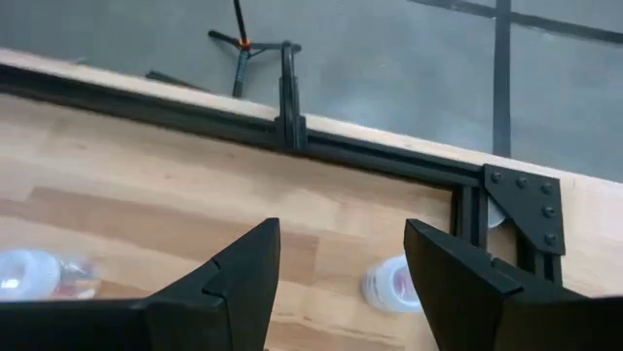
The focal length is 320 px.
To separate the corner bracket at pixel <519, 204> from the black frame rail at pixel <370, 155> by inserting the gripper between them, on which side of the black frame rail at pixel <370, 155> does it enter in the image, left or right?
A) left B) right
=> B
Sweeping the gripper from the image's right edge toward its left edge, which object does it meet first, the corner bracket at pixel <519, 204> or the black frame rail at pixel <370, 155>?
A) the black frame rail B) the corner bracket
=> B
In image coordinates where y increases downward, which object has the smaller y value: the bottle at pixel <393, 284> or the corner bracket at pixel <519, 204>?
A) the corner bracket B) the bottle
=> A
